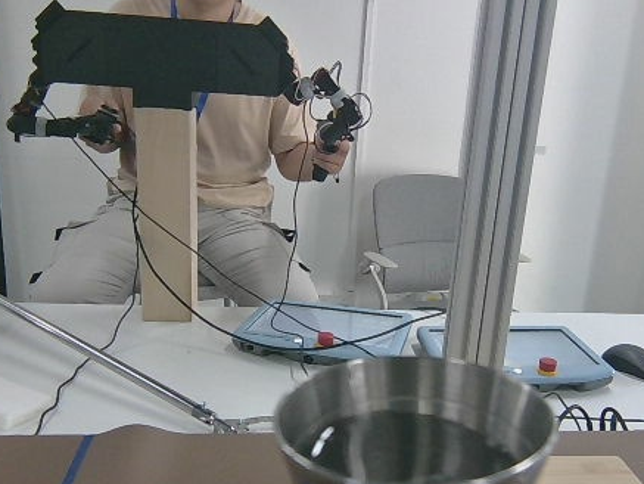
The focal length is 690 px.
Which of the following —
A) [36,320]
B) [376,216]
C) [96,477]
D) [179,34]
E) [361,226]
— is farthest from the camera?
[361,226]

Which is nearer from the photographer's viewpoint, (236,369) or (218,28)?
(236,369)

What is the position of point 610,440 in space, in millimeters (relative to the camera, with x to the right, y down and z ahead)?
(323, 221, 739)

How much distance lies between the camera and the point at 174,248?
4.236ft

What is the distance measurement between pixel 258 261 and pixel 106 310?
355mm

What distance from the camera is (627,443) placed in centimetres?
73.4

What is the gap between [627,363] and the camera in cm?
117.9

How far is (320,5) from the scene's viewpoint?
8.110 ft

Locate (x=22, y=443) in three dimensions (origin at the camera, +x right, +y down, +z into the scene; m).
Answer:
(-0.300, 0.203, 0.693)

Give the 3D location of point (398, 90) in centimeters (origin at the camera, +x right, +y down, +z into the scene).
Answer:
(28.5, -55.7, 256.6)

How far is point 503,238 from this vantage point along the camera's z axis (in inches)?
26.32

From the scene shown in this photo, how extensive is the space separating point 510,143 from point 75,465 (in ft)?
1.692

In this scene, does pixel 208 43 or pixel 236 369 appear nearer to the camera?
pixel 236 369

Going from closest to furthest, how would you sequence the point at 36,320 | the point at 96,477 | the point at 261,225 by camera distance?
the point at 96,477, the point at 36,320, the point at 261,225

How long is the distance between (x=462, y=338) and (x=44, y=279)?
1070 mm

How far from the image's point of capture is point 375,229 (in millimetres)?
2509

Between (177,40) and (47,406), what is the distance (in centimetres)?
63.3

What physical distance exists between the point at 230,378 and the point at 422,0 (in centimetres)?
183.0

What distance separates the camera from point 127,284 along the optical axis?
1.543 meters

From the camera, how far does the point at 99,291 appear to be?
1.484m

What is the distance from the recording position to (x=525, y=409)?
0.207 m

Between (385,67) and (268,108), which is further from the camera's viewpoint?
(385,67)

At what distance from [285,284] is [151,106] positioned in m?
0.483
